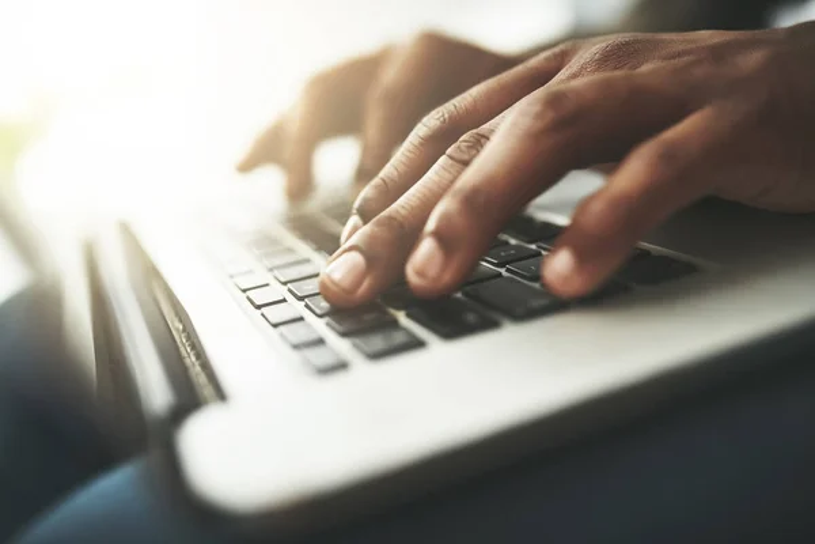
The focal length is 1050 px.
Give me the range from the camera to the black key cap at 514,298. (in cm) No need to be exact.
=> Approx. 28 cm.
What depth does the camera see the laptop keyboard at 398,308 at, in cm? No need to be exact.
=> Approx. 29 cm.
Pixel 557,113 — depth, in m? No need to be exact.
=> Approx. 0.30 m.
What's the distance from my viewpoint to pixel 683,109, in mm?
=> Approx. 305 mm.
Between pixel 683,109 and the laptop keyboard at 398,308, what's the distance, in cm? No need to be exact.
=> Approx. 10 cm.
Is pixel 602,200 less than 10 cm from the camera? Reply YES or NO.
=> NO.
